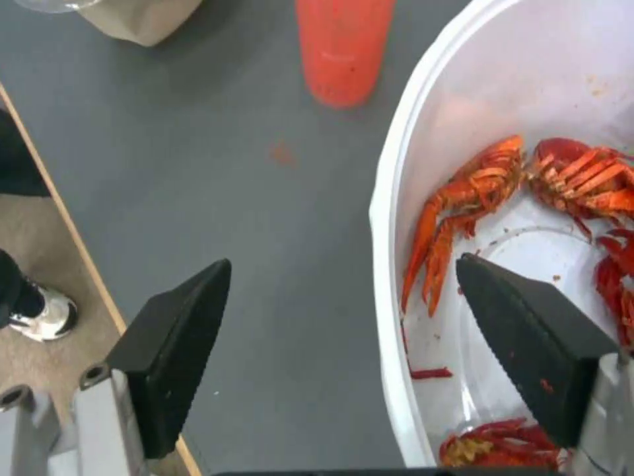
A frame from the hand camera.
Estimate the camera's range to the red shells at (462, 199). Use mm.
185 millimeters.
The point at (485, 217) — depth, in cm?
19.6 centimeters.
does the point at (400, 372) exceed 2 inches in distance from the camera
Yes.
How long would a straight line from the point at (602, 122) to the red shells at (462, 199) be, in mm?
80 millimeters.
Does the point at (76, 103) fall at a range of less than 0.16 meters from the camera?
No.
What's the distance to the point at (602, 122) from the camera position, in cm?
17.5 centimeters.
